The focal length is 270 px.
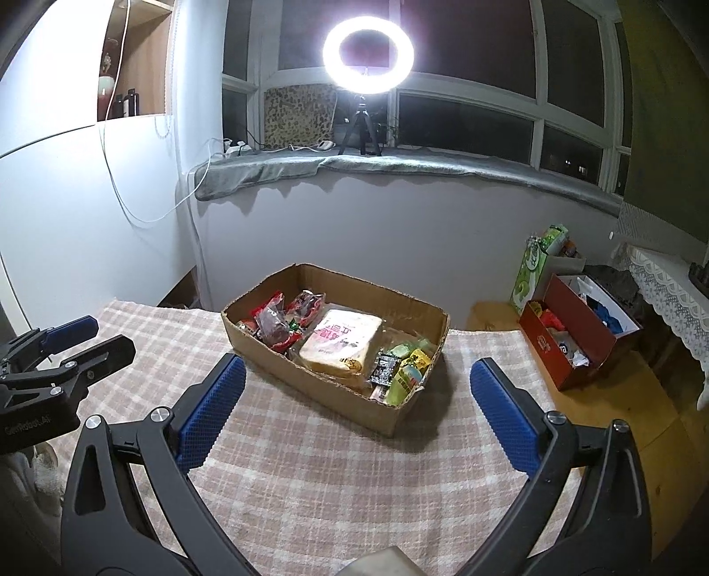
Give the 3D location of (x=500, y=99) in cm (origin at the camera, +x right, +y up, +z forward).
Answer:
(79.1, 98.7, 110.1)

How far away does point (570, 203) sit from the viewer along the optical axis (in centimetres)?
66.3

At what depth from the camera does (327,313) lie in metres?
0.36

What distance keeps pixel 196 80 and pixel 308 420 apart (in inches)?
39.41

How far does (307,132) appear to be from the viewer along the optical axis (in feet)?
3.93

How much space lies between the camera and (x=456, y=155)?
4.085 feet

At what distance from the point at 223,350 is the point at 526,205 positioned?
847 mm

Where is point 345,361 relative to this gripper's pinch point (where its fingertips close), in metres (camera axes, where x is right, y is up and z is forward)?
(-0.012, -0.051, 0.156)

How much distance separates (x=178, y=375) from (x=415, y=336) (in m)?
0.33

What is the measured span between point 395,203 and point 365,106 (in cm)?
31.0

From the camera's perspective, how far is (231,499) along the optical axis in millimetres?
172

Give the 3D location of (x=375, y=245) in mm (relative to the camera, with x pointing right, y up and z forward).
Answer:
(55, 99, 773)

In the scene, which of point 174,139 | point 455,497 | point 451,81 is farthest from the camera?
point 451,81

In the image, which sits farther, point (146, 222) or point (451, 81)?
point (451, 81)

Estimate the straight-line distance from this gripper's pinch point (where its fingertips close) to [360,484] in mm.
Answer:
169

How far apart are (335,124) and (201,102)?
0.68 m

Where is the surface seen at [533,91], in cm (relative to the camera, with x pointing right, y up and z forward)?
(103.8, 110.5, 105.0)

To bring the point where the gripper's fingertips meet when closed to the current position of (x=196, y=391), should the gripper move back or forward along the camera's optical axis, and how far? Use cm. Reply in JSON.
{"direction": "back", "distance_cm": 5.2}

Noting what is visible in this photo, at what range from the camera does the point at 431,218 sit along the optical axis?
729 mm

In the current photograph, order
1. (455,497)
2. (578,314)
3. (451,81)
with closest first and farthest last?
(455,497) → (578,314) → (451,81)

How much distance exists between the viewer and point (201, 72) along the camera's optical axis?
24.20 inches

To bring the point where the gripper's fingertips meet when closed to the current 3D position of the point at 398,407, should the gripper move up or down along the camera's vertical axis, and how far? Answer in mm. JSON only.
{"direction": "down", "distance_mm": 73}

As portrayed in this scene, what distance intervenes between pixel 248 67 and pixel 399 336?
148.5 cm

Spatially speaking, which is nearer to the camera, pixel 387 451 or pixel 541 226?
pixel 387 451

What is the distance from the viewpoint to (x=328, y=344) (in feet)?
1.02

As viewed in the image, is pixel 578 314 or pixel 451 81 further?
pixel 451 81

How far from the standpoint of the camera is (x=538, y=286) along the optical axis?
702mm
